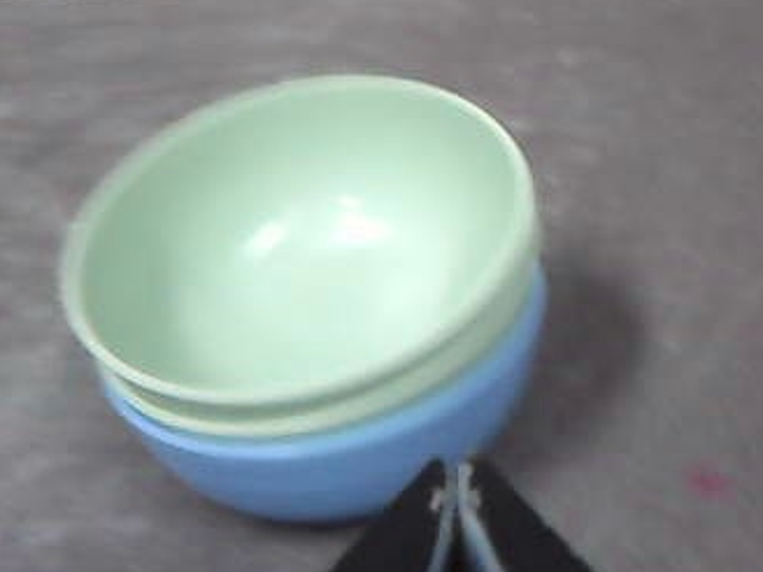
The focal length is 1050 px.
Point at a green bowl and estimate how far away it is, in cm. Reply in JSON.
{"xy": [312, 249], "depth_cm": 38.3}
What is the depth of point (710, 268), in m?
0.41
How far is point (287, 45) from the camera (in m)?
0.66
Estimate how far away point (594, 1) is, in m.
0.65
